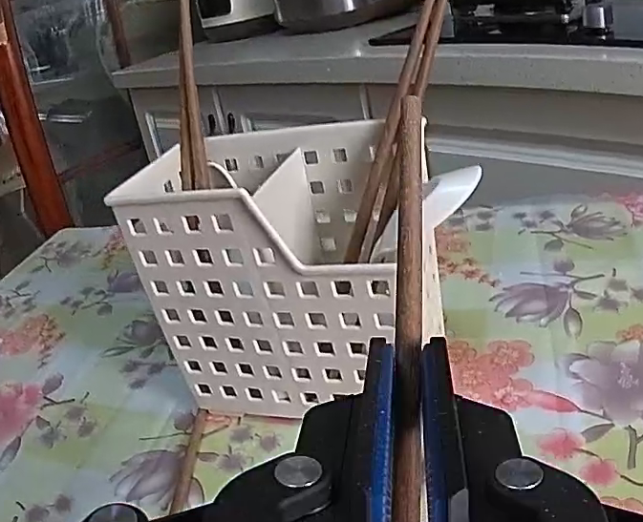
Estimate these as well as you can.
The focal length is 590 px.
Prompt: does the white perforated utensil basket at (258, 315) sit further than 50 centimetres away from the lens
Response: no

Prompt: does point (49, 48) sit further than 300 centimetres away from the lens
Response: no

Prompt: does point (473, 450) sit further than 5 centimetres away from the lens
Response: yes

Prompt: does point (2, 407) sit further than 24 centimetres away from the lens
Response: yes

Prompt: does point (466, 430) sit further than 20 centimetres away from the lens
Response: no

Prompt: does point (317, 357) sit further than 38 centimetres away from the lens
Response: no

